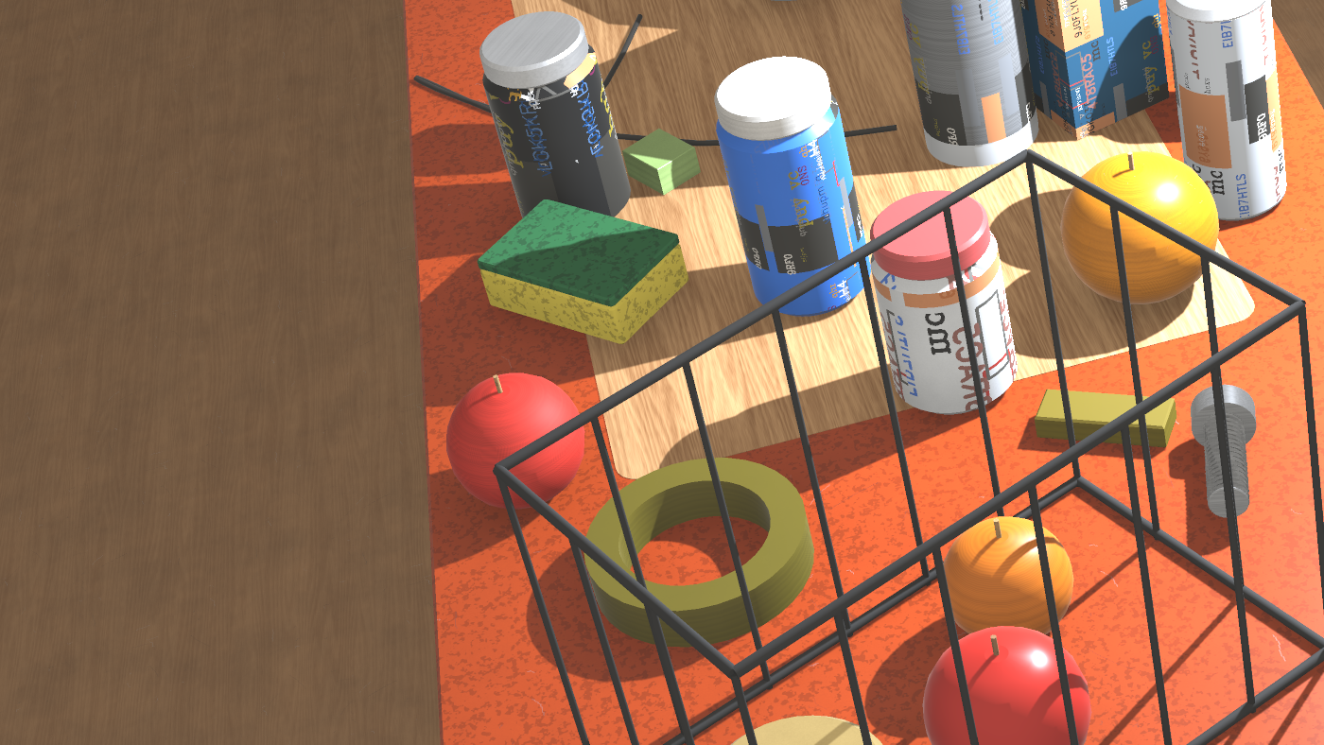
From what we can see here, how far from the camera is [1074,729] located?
115.4cm

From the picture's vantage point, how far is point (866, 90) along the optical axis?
5.516ft

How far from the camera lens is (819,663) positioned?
130.5 centimetres

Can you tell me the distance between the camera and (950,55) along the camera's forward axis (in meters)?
1.549

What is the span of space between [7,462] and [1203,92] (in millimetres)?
1840

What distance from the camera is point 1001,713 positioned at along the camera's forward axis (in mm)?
1175

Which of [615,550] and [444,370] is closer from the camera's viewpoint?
[615,550]

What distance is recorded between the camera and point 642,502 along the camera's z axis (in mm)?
1385

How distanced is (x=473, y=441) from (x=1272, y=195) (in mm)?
453

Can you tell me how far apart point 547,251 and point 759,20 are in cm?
29.3

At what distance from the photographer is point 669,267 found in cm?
154.4

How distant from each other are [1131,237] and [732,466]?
0.773ft

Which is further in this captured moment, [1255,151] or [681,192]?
[681,192]

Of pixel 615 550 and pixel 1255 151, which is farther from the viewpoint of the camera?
pixel 1255 151

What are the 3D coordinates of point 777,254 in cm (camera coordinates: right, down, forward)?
(6.2, -6.3, 148.7)

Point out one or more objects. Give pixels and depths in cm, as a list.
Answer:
- sponge (583, 270): 153.6 cm
- bolt (1238, 441): 133.2 cm

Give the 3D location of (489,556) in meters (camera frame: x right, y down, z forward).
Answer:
(-0.088, 0.094, 1.415)

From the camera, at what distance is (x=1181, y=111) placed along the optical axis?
4.849 ft
